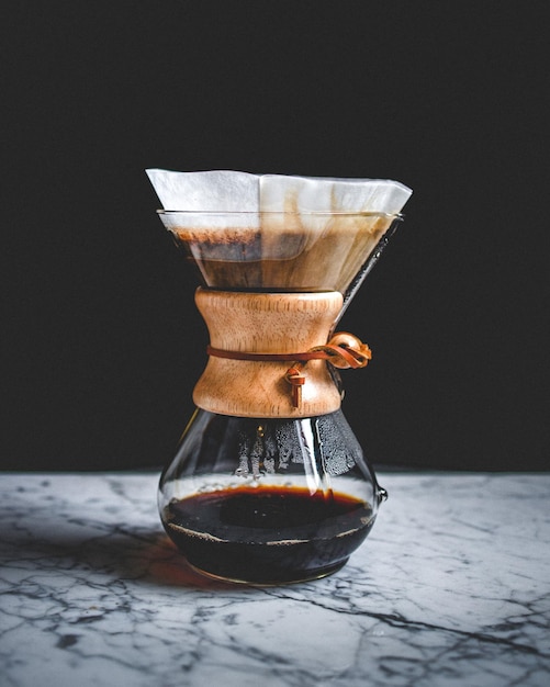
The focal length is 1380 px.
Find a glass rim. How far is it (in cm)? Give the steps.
Location: (282, 213)
Endpoints: (157, 213), (403, 215)
Size in the image = sqrt((403 - 157)**2 + (215 - 213)**2) = 246 px
True size ~ 13.7 cm
Distance = focal length * true size / size in the image = 1380 * 13.7 / 246 = 76.9 cm
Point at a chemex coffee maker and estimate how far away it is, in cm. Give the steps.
Location: (272, 370)
Endpoints: (266, 584), (282, 176)
Size in the image = sqrt((282 - 266)**2 + (584 - 176)**2) = 408 px
True size ~ 23.7 cm
Distance = focal length * true size / size in the image = 1380 * 23.7 / 408 = 80.2 cm
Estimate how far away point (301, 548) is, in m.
0.789
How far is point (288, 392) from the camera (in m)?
0.797
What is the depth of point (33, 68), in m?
1.059
